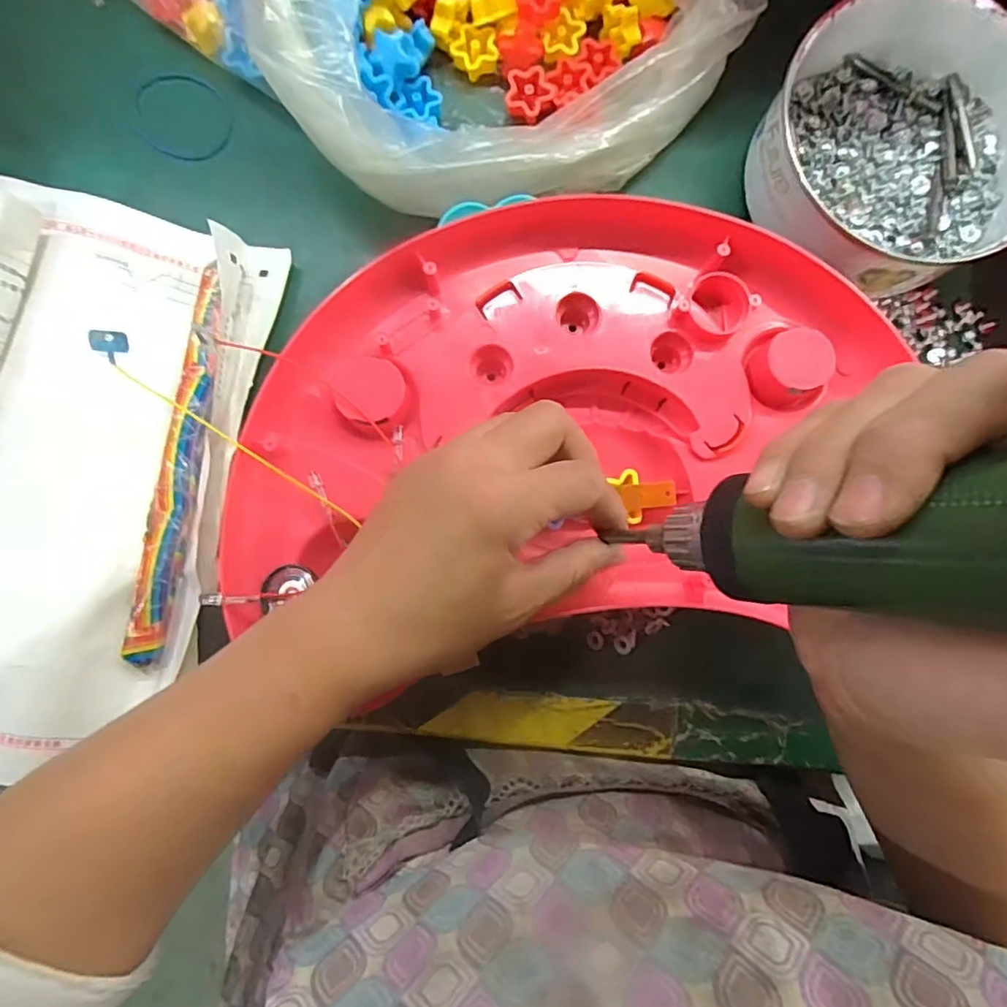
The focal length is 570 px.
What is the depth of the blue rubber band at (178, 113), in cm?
32.2
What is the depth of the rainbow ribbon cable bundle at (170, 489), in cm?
29.2
